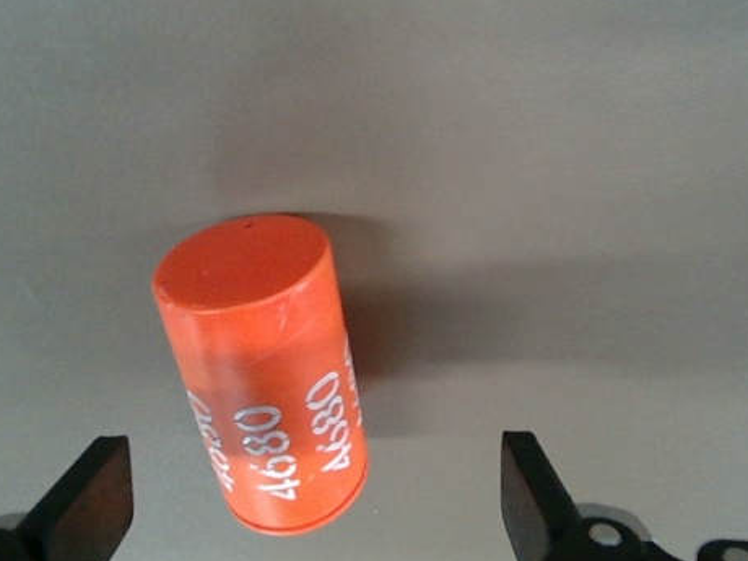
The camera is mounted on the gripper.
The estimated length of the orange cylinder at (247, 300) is 0.09 m.
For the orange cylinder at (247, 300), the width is 0.04 m.
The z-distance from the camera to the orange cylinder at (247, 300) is 0.15 m.
